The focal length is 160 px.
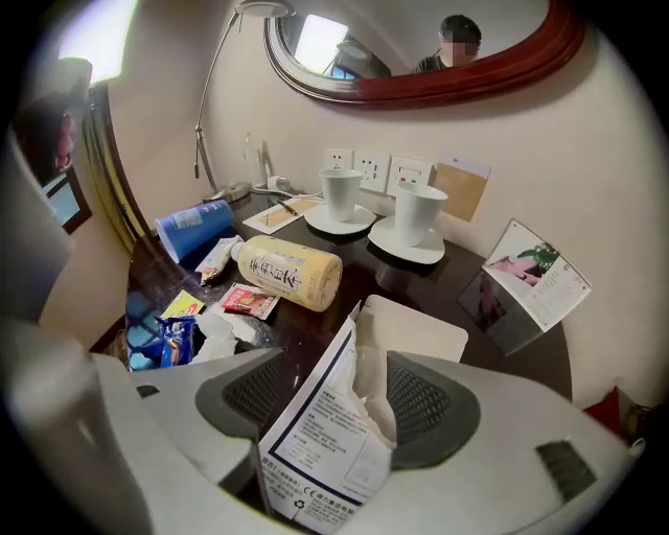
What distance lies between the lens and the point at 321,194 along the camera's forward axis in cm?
45.0

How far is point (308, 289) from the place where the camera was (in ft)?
0.455

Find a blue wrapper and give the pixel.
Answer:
(178, 343)

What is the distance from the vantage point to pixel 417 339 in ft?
0.500

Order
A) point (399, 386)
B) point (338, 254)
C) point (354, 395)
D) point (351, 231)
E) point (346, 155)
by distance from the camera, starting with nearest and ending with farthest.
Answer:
1. point (399, 386)
2. point (354, 395)
3. point (338, 254)
4. point (351, 231)
5. point (346, 155)

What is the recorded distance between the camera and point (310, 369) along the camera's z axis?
133 millimetres

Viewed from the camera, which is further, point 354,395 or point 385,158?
point 385,158

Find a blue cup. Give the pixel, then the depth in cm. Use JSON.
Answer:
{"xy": [192, 230], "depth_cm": 23.0}

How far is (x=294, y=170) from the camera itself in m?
0.468

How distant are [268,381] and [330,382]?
0.063 metres

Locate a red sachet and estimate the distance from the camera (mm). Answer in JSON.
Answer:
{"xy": [250, 302], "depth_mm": 180}

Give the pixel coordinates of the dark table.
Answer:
[501,361]

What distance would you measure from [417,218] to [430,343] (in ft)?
0.576

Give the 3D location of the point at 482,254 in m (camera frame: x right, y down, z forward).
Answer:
(0.316, -0.032, 0.266)

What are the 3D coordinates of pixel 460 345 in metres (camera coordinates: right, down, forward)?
(0.143, 0.087, 0.142)

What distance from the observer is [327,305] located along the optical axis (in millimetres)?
164

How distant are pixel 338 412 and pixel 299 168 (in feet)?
1.888

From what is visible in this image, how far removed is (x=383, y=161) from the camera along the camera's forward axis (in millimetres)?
300

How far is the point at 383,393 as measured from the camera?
0.117 meters

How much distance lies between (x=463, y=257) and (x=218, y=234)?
1.695 feet

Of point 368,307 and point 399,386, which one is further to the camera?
point 368,307

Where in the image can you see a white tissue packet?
(319,445)

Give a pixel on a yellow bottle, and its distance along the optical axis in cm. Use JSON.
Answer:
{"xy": [287, 272], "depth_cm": 14.5}
